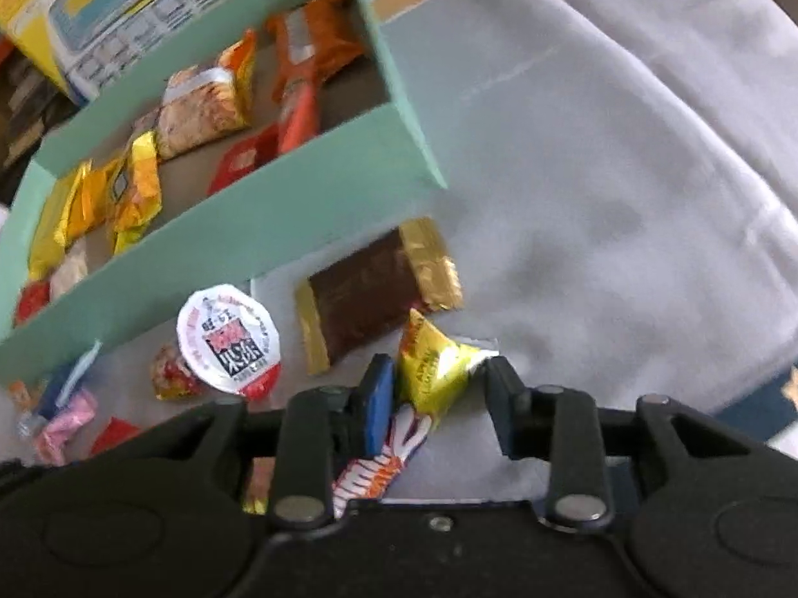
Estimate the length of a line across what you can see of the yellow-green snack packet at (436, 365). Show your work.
Physical span ≈ 2.5 cm
Edge pixels: (413, 410), (451, 338)
Span in the image = √((451 − 413)² + (410 − 338)²) = 81 px
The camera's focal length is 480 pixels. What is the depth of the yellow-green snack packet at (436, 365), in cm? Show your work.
Distance = focal length × physical span ÷ span in the image = 480 × 2.5 ÷ 81 = 14.8 cm
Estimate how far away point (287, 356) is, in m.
0.204
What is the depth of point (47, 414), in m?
0.214
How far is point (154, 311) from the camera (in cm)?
23.2
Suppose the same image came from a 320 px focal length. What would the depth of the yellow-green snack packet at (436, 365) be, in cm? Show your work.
Distance = focal length × physical span ÷ span in the image = 320 × 2.5 ÷ 81 = 9.9 cm
